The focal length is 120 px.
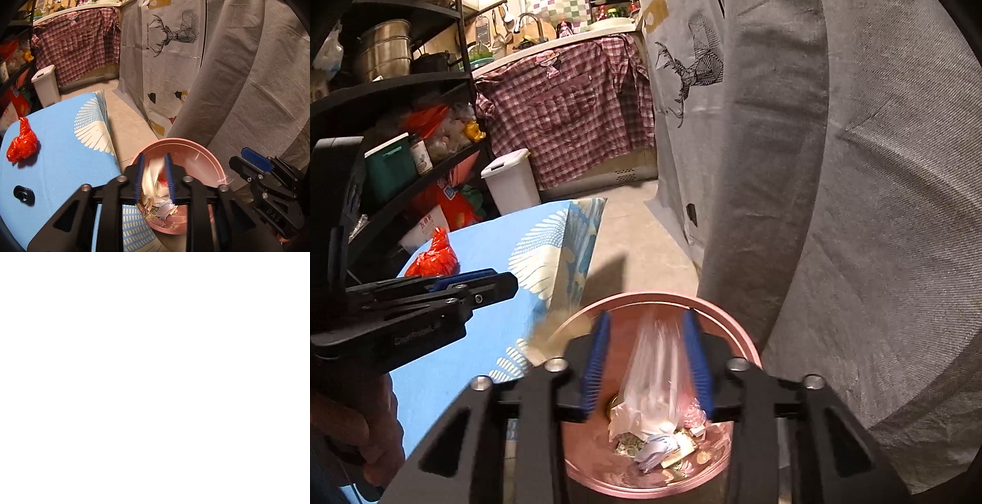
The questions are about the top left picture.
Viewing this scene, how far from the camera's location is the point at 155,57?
1.399ft

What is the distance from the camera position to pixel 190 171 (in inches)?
14.27

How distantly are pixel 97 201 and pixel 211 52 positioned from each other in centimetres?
32.8

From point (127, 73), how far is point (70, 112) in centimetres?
63.6

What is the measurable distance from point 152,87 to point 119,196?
520mm

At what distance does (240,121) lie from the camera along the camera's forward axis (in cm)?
25.6

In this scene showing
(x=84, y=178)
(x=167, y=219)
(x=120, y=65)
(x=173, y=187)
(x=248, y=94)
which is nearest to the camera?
(x=173, y=187)

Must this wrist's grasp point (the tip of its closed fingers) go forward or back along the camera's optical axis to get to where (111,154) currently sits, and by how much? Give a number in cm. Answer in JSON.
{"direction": "forward", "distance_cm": 10.3}

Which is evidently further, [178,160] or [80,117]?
[178,160]

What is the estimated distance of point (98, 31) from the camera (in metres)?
0.673

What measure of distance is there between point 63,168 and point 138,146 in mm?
461

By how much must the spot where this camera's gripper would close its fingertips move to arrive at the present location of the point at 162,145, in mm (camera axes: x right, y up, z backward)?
(19, -19, -195)

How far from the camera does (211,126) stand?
333 mm

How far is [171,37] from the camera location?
322mm

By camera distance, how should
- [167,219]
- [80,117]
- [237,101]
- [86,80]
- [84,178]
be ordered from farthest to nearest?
[86,80], [167,219], [80,117], [237,101], [84,178]

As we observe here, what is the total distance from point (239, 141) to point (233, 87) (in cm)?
14.6

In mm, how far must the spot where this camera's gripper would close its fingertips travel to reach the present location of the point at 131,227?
132

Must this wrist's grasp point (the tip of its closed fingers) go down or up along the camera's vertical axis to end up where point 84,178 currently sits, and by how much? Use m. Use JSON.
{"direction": "down", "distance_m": 0.064}

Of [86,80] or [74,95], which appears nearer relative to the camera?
[74,95]

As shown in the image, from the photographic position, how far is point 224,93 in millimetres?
262

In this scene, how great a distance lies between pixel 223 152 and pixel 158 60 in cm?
40.5

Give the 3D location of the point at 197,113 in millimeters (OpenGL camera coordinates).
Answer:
(119, 36, -322)

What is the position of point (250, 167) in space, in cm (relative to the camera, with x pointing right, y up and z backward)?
(11.0, -4.7, -9.8)

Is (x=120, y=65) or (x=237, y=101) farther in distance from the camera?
(x=120, y=65)

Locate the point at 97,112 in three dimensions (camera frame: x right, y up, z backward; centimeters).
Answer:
(-16.7, 3.9, -31.4)

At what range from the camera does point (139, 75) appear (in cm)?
62.5

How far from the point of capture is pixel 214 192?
6.2 cm
